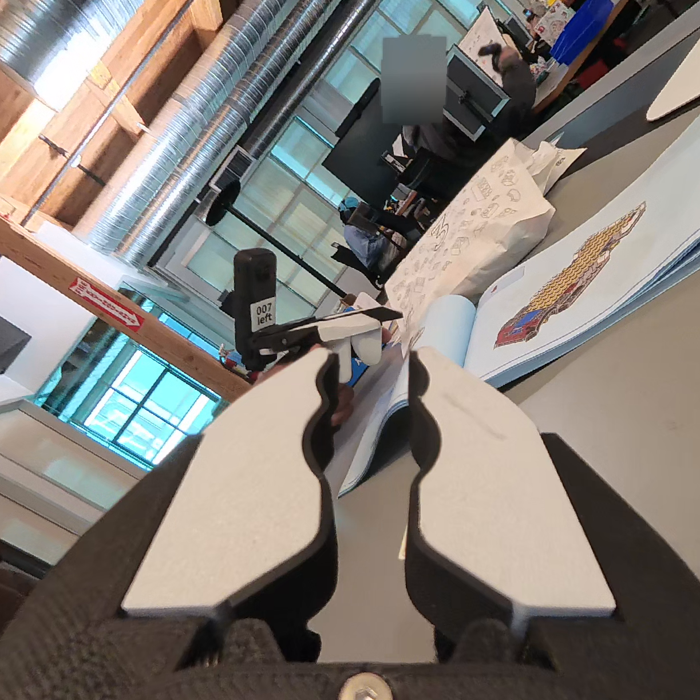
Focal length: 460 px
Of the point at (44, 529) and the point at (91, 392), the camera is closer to the point at (44, 529).
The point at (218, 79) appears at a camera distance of 469 centimetres.
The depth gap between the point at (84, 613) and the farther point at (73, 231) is 456 centimetres.
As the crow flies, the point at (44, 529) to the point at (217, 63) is 421 centimetres.
